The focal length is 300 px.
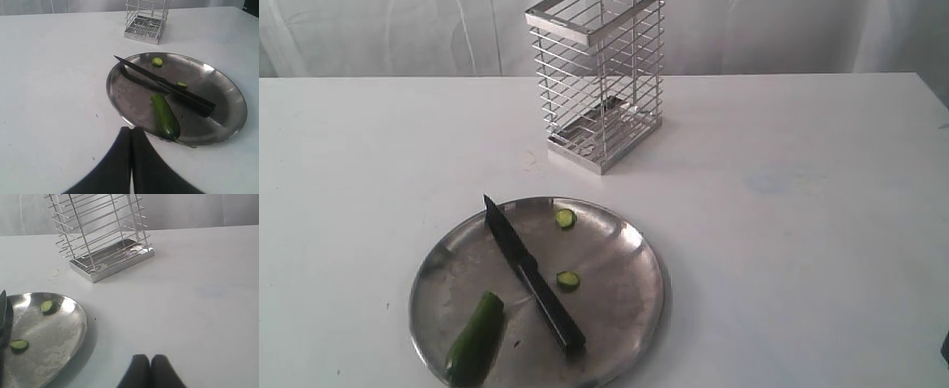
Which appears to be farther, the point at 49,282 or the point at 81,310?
the point at 49,282

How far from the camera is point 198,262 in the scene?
0.55 meters

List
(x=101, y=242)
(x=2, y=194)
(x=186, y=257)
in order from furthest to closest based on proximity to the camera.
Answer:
(x=2, y=194), (x=101, y=242), (x=186, y=257)

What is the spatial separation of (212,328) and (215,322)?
0.045ft

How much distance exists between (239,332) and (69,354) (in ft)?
0.71

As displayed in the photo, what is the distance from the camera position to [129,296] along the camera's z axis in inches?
19.36

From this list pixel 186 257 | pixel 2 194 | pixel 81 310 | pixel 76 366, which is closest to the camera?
pixel 76 366

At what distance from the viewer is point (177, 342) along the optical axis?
37.7 centimetres

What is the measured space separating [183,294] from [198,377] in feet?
0.56

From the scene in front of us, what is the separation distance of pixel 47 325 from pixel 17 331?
44mm

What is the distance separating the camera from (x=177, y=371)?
335 mm

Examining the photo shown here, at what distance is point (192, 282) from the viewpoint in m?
0.49

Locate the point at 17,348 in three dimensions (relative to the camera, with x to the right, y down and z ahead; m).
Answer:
(-0.150, 0.077, 0.413)

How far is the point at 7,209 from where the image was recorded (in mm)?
931

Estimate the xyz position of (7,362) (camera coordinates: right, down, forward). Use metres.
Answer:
(-0.157, 0.093, 0.398)

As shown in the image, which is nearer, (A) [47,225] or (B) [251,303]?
(B) [251,303]

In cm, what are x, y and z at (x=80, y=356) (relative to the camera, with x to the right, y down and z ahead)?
(-6.3, 8.3, 38.8)

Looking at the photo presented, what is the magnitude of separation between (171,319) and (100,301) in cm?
13.4

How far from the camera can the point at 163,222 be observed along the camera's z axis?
0.79 meters

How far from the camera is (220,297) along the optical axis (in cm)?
44.1

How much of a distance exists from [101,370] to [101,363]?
12mm

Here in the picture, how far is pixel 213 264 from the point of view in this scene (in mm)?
531
